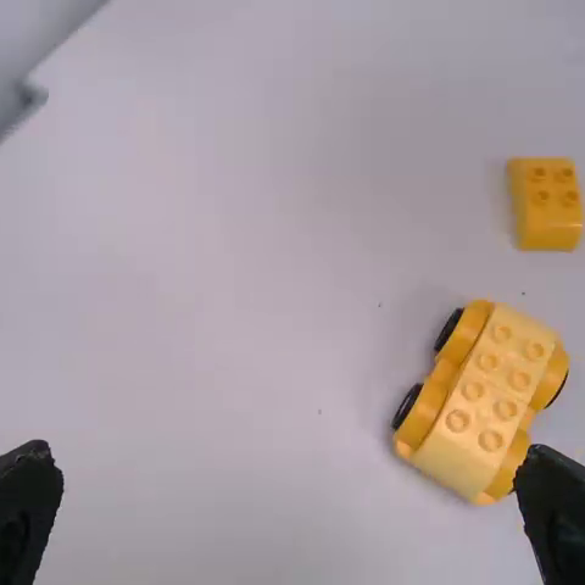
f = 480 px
- real length of the brick: 2 inches
